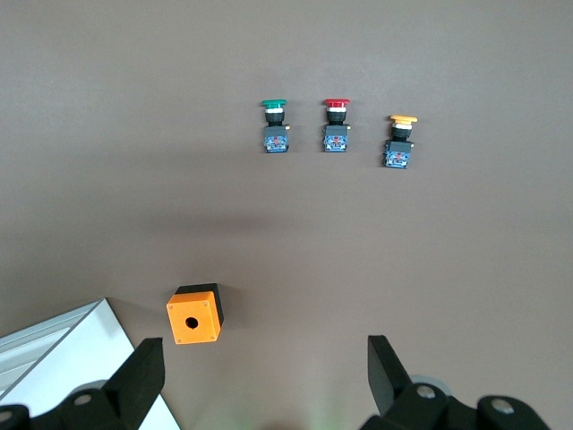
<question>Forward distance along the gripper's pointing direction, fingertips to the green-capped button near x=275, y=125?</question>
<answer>Roughly 0.379 m</answer>
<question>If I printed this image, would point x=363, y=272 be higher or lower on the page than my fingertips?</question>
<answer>Higher</answer>
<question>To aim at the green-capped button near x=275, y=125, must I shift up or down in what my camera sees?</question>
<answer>Up</answer>
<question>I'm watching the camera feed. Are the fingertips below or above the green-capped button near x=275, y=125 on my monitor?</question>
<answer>Below</answer>
